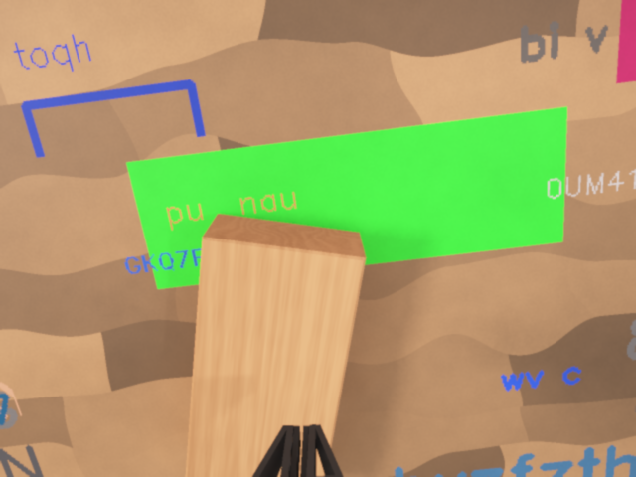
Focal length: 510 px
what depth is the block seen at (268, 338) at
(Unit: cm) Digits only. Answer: 18.1
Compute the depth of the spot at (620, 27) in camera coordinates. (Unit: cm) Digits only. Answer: 17.6
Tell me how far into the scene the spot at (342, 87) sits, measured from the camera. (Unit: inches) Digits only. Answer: 7.2
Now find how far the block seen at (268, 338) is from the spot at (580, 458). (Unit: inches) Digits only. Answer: 6.5
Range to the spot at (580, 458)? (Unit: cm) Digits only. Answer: 23.6
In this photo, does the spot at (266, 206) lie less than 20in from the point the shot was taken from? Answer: yes
